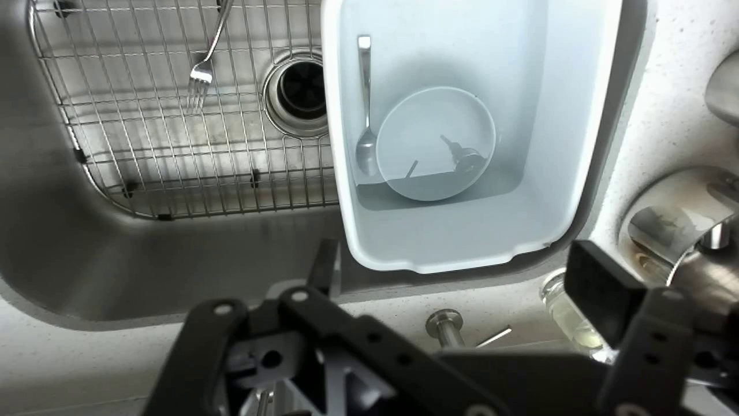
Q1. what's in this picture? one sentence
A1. A top-down view of a steel kitchen sink with a fork on a wire rack and a pale plastic tub holding a spoon and a round dish, with a black gripper in the foreground.

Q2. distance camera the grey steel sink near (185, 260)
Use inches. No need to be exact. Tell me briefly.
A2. Somewhere near 24 inches.

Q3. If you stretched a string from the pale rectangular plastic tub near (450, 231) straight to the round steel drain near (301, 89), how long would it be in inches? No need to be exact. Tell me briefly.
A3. About 12 inches apart.

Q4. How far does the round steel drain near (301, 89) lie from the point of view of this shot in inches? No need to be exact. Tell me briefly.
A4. Depth: 25 inches.

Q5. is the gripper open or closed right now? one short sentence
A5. The gripper is open.

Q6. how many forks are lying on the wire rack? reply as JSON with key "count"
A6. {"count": 1}

